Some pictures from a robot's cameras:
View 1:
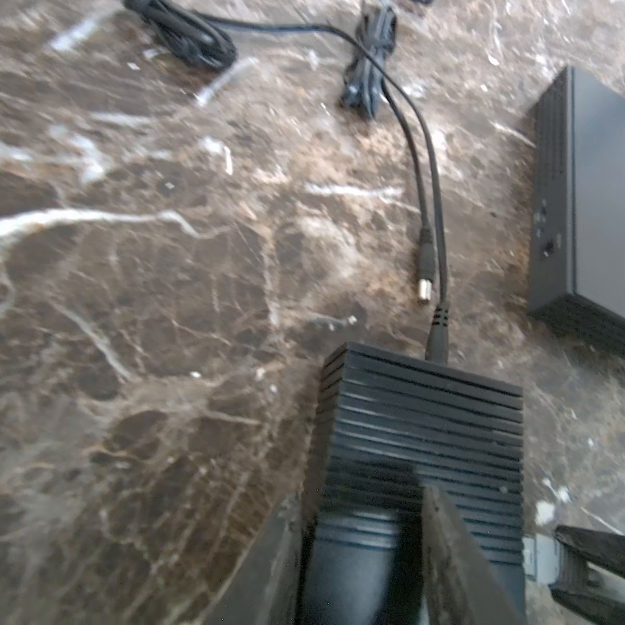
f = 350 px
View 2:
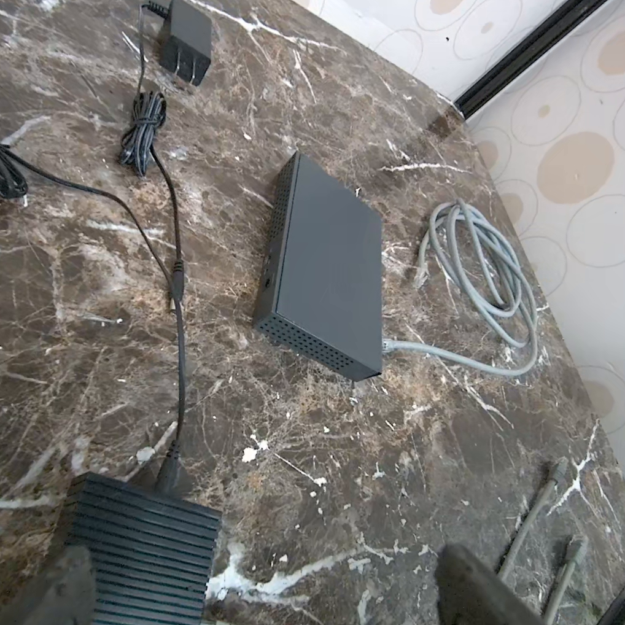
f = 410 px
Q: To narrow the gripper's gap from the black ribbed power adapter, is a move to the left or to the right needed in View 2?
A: left
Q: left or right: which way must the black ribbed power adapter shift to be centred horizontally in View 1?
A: left
